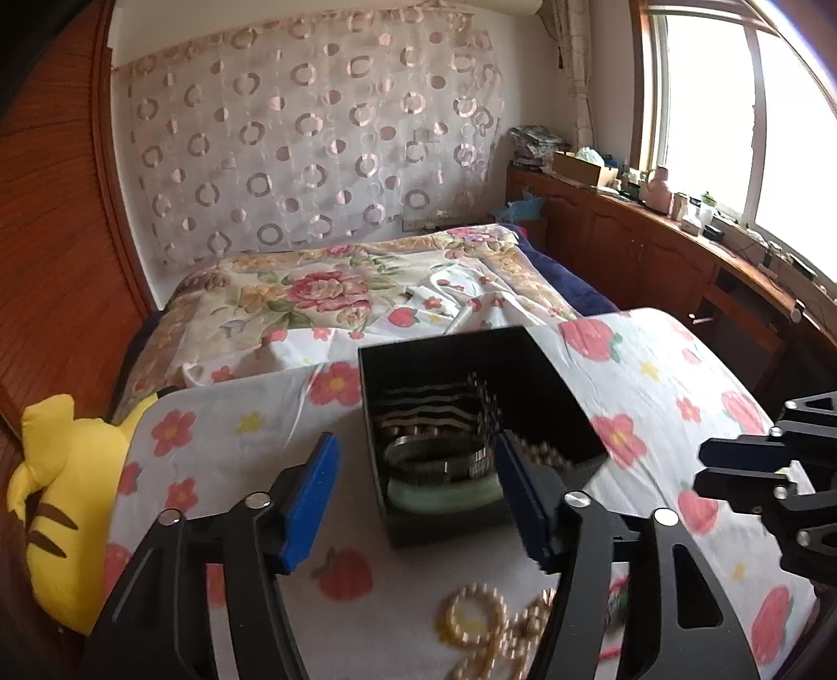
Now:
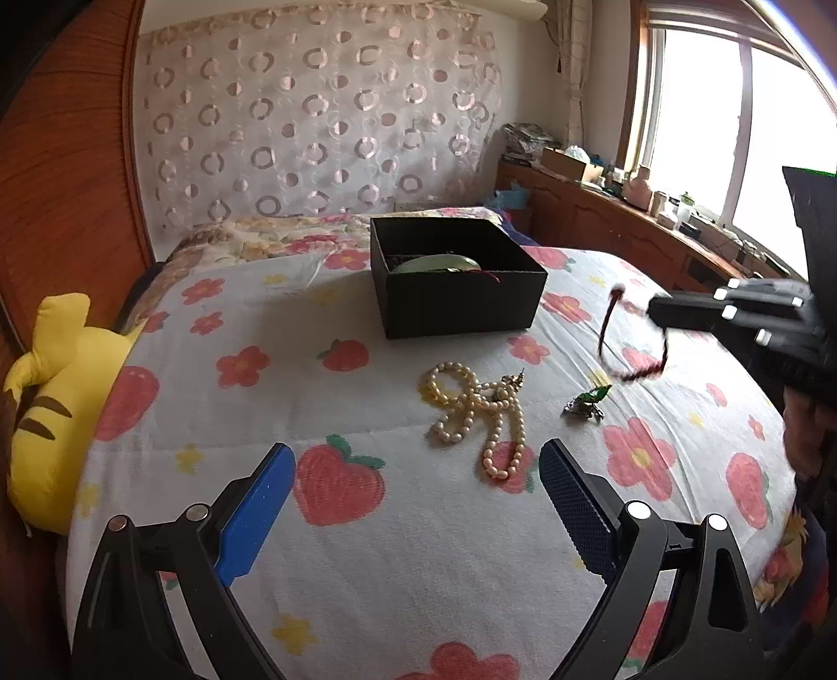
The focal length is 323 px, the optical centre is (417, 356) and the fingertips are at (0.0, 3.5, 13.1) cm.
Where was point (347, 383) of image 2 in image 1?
[349, 619]
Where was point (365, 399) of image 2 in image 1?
[371, 641]
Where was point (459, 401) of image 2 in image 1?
[481, 645]
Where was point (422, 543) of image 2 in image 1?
out of view
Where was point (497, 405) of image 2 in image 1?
[525, 646]
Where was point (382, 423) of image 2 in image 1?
[391, 669]
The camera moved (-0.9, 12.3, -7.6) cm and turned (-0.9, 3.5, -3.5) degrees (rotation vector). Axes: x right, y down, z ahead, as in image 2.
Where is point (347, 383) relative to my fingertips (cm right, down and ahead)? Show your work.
Match in image 1: (349, 619)
Lens distortion: too large to triangulate
Depth by eye ≈ 20.7 cm
Right of the camera = (x - centre x) · depth / focal length = (347 - 417) · 20.7 / 323 = -4.5 cm
Down from the camera = (y - centre y) · depth / focal length = (383 - 356) · 20.7 / 323 = 1.7 cm
From the fingertips = (right, down, depth) - fingertips = (-4.5, 1.7, 20.7) - (0.0, 3.5, 13.1) = (-4.5, -1.8, 7.6) cm
Between the fingers? no
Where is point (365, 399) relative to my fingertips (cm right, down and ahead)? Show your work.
Match in image 1: (371, 641)
Lens distortion: too large to triangulate
Depth by eye ≈ 19.8 cm
Right of the camera = (x - centre x) · depth / focal length = (365 - 417) · 19.8 / 323 = -3.2 cm
Down from the camera = (y - centre y) · depth / focal length = (399 - 356) · 19.8 / 323 = 2.6 cm
From the fingertips = (right, down, depth) - fingertips = (-3.2, 2.6, 19.8) - (0.0, 3.5, 13.1) = (-3.2, -0.9, 6.7) cm
Between the fingers? no
